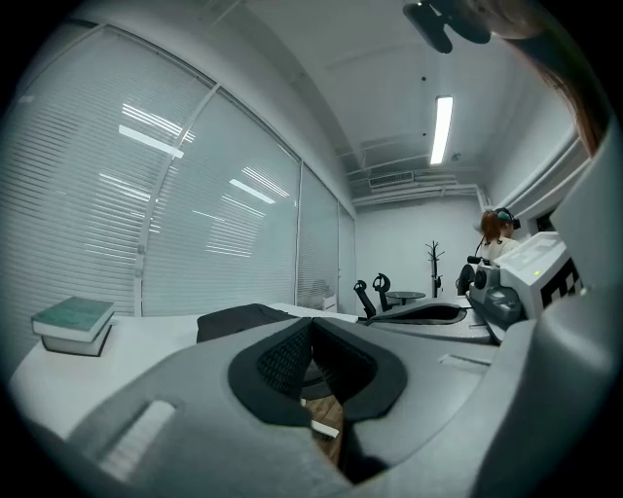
Prompt: So how far away from us is the point at <265, 148> in this picture? Round it.
Response: 4ft

Prompt: Looking at this photo, what's the depth of the point at <419, 151>? Round it.
Response: 8ft

Prompt: I need to know: is the backpack at <243, 320> nearer the camera than the point at <294, 113> is? Answer yes or no.
Response: yes

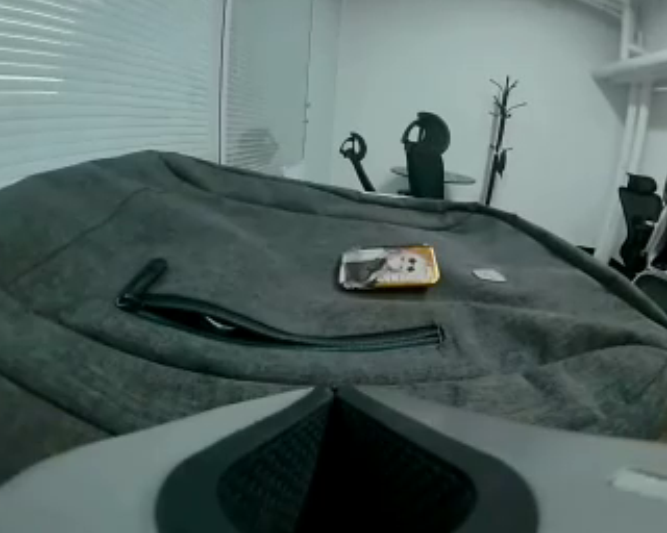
Prompt: So how far away from us is the point at <280, 169> in this picture? Round it.
Response: 5ft

Prompt: I need to know: is the backpack at <294, 273> nearer the camera than the point at <322, 344> is? Answer yes or no.
Response: no

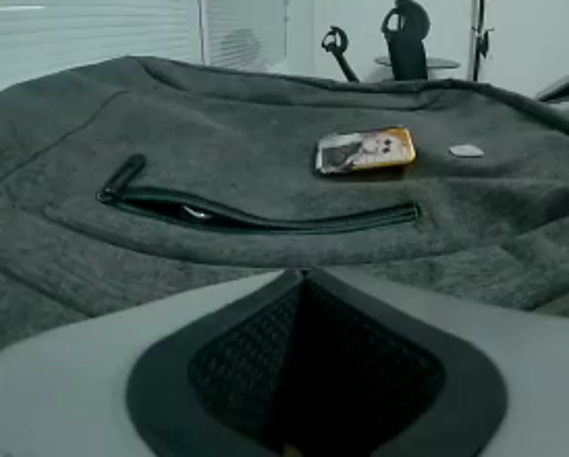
Prompt: I need to know: is the point at <540, 82> nearer the camera than the dark grey backpack at <262, 175> is? Answer yes or no.
Response: no

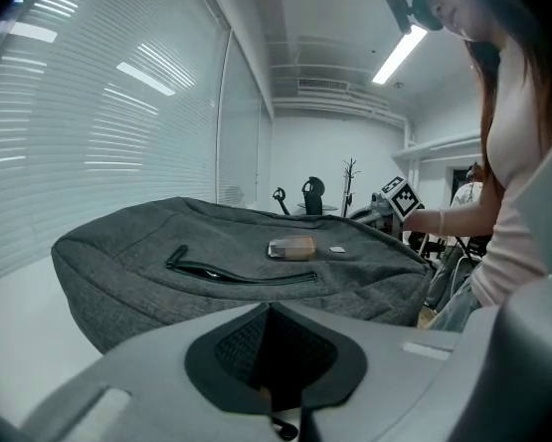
Prompt: I need to know: is the small label at <337, 250> nearer the camera than the point at <300, 99> is? Answer yes or no.
Response: yes

